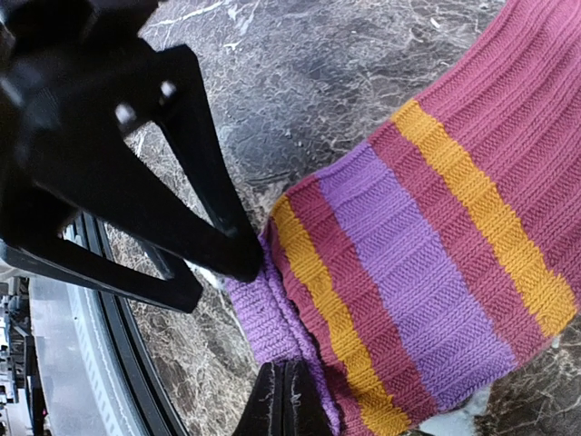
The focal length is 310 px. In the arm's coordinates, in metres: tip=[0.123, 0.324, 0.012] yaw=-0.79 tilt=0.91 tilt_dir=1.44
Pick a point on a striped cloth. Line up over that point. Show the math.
Striped cloth: pixel (420, 272)
Where the gripper would land: (287, 374)
Offset right in the picture ≈ 0.044 m
Offset up in the picture ≈ 0.032 m
Picture right, in the arm's axes = (cos(yaw), sin(yaw)) = (cos(-0.79), sin(-0.79)) = (0.704, -0.710)
Picture up, in the arm's axes = (-sin(yaw), cos(yaw)) = (0.710, 0.704)
Move = offset right × picture right + offset up × picture up = 0.044 × (0.704, -0.710) + 0.032 × (0.710, 0.704) = (0.054, -0.009) m
Target = tip + move = (0.123, 0.324) + (0.054, -0.009) = (0.177, 0.315) m
Length of the move = √(0.054² + (-0.009)²) = 0.055 m
Lined up before moving (within 0.02 m)? 0.055 ≥ 0.02, so no
